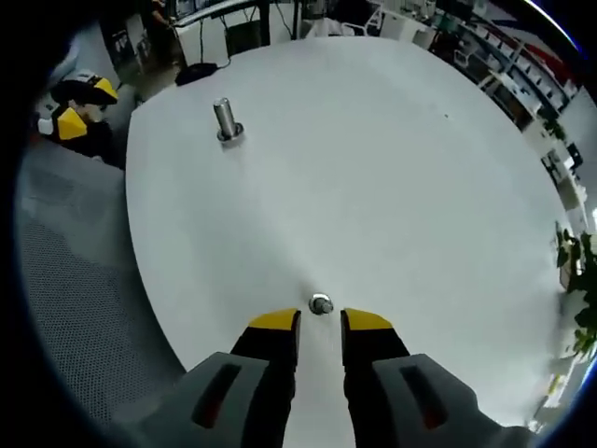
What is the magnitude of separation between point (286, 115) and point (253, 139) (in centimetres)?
6.7

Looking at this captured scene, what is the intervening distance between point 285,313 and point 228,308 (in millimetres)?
103

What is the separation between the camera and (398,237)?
0.664 feet

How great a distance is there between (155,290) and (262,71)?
0.435 meters

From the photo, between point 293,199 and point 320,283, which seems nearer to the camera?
point 320,283

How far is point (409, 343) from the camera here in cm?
16.1

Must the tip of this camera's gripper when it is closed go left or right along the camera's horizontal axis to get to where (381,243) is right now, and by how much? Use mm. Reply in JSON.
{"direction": "right", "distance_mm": 63}

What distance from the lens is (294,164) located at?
22.8 centimetres

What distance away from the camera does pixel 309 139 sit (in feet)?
0.802

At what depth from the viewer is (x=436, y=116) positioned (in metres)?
0.300

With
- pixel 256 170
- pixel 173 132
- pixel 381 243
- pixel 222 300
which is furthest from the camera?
pixel 173 132

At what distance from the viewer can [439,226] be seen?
0.211 meters

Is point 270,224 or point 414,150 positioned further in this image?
point 414,150

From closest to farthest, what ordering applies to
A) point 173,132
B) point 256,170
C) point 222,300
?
point 222,300
point 256,170
point 173,132

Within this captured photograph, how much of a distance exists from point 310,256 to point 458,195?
0.233 metres

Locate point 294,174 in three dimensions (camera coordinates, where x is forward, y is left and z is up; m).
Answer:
(0.223, 0.020, 0.057)

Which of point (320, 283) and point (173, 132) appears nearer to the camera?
point (320, 283)

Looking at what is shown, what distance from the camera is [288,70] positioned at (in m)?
0.322

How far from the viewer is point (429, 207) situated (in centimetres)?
21.9

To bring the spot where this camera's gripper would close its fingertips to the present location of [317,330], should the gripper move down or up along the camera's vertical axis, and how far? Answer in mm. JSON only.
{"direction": "down", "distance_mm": 45}

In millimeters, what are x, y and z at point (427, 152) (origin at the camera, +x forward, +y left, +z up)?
(255, -180, 110)

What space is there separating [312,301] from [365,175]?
0.505 ft

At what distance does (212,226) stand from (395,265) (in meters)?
0.199

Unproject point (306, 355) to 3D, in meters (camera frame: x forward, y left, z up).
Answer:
(0.156, 0.005, -0.123)

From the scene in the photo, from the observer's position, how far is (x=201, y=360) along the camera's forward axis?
142 mm

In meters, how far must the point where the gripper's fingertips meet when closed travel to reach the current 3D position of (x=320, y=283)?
0.054

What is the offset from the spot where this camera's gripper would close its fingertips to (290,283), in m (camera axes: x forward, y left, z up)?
(0.053, 0.031, -0.001)
